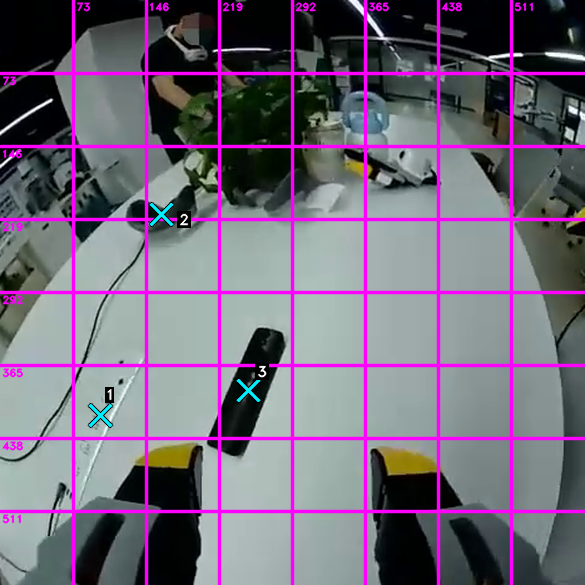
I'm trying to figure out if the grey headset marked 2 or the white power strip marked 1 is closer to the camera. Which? The white power strip.
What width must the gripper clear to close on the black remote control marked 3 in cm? 4.1 centimetres.
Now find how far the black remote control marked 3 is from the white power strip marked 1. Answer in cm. 23.3 centimetres.
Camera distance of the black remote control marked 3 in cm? 27.3 centimetres.
